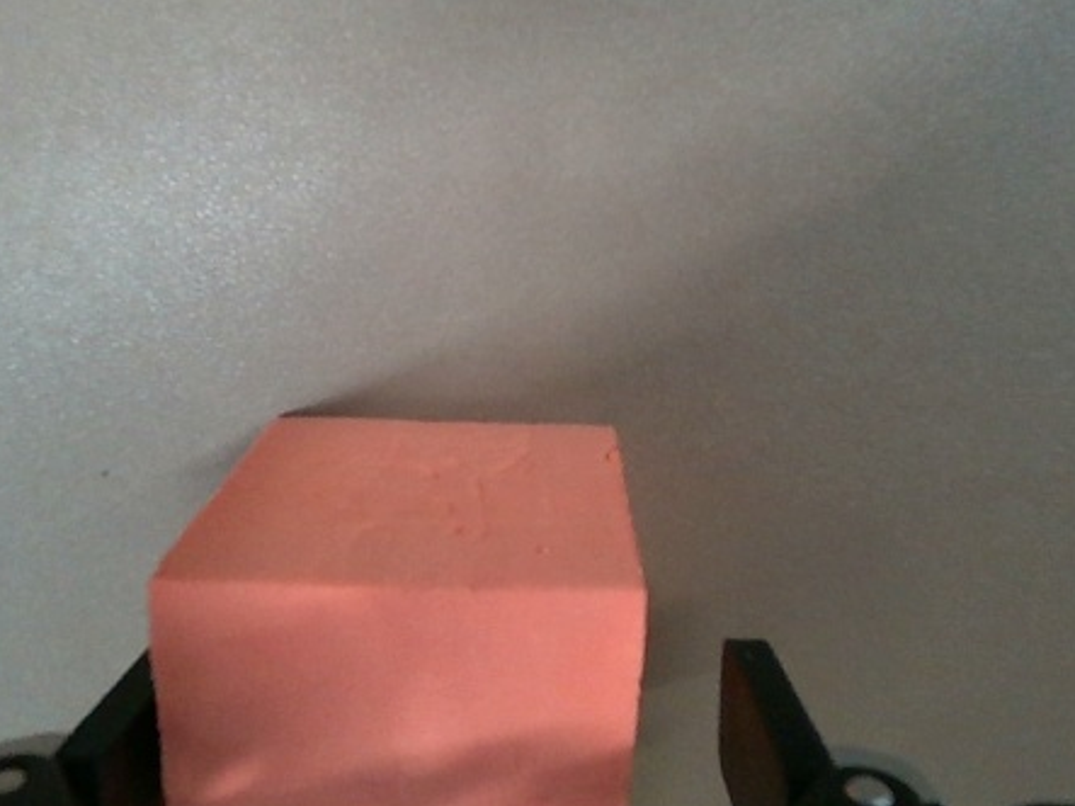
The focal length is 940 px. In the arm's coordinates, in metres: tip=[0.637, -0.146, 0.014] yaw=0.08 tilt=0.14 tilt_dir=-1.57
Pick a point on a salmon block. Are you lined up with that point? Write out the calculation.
Salmon block: pixel (411, 571)
Spot straight below the gripper: (465, 693)
Gap right in the image ≈ -0.003 m
Gap up in the image ≈ 0.041 m
Image right, in the arm's axes = (cos(yaw), sin(yaw)) = (cos(0.08), sin(0.08)) = (0.997, 0.080)
Image up, in the arm's axes = (-sin(yaw), cos(yaw)) = (-0.080, 0.997)
Move = gap right × image right + gap up × image up = -0.003 × (0.997, 0.080) + 0.041 × (-0.080, 0.997) = (-0.006, 0.041) m
Goal = tip + move = (0.637, -0.146) + (-0.006, 0.041) = (0.631, -0.105) m
Distance to move = √((-0.006)² + 0.041²) = 0.041 m
Lined up (within 0.02 m)? 0.041 ≥ 0.02, so no
